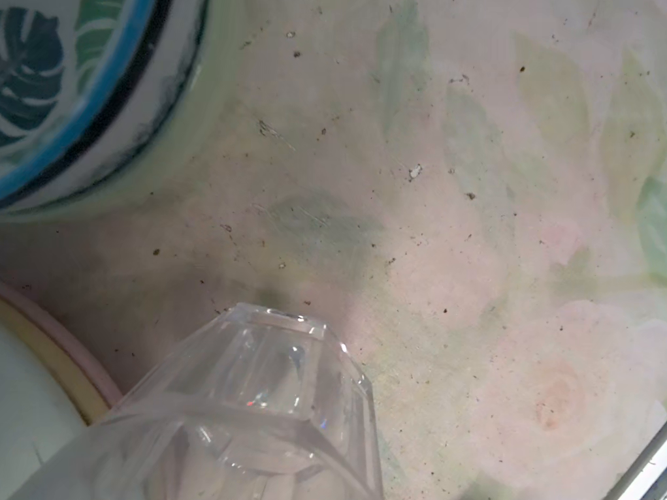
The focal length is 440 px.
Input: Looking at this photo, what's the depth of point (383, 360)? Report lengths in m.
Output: approx. 0.178 m
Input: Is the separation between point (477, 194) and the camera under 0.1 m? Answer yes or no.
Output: no
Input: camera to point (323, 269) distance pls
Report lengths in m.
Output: approx. 0.178 m
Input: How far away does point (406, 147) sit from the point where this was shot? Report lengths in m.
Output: approx. 0.174 m
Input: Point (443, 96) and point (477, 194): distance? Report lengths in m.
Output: approx. 0.035 m
